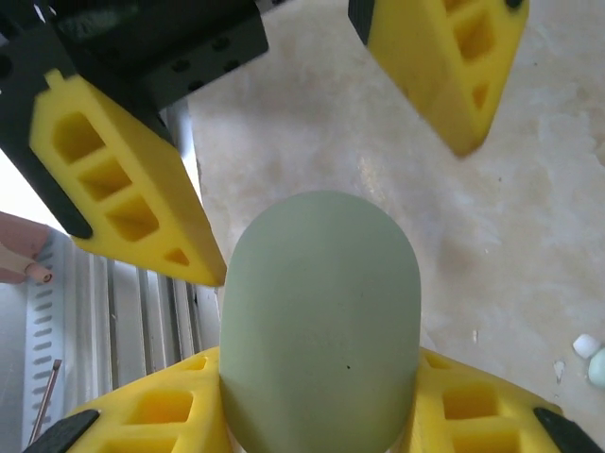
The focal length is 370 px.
Measured from the camera, the closer of point (411, 169) and the pale green charging case near (321, 326) is the pale green charging case near (321, 326).
Measured from the camera, the closer of point (129, 411) and point (78, 77) is point (129, 411).
Measured from the camera, the closer of point (130, 228) and point (164, 411) is point (164, 411).
Measured from the camera, the closer of point (440, 81) and point (570, 134) is point (440, 81).
A string stretched from the pale green charging case near (321, 326) to point (570, 134) would measure 10 inches.
